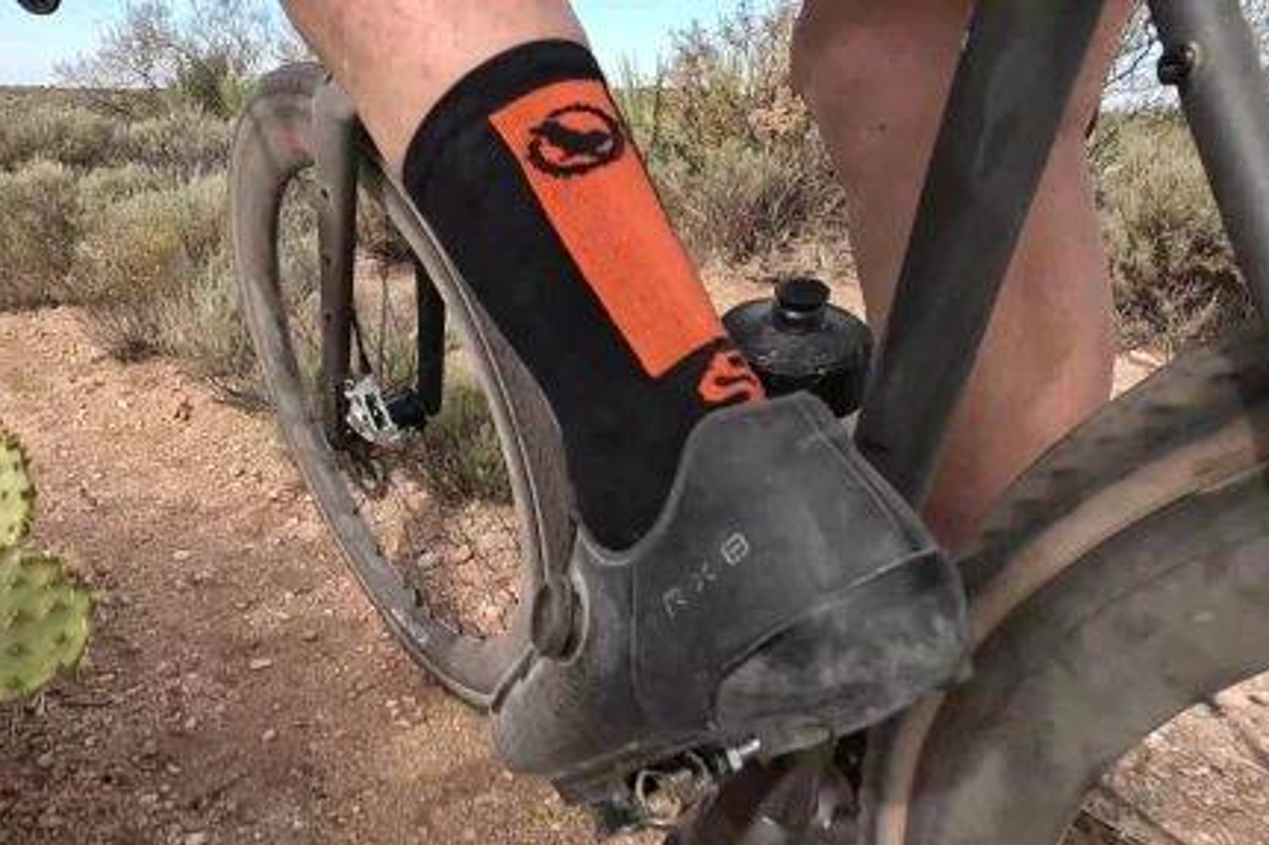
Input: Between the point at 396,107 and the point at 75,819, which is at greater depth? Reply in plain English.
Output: the point at 75,819
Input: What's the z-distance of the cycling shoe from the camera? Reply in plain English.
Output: Maybe 61.7 cm.
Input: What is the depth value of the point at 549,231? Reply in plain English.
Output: The depth is 62.4 cm.
